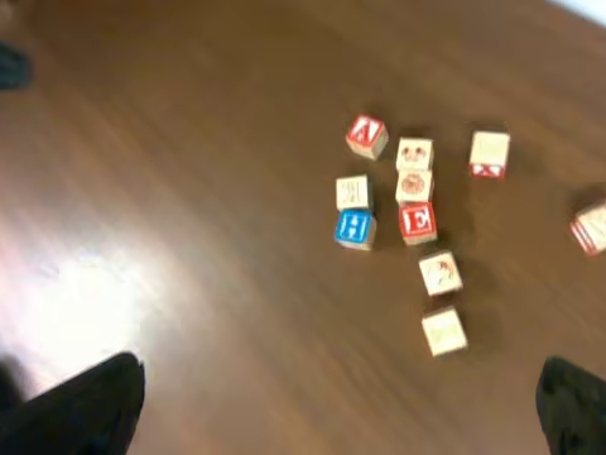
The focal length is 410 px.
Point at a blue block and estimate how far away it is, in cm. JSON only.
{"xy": [355, 223], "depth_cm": 38.9}
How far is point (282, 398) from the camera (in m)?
0.394
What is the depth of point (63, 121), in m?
0.572
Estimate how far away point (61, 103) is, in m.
0.584
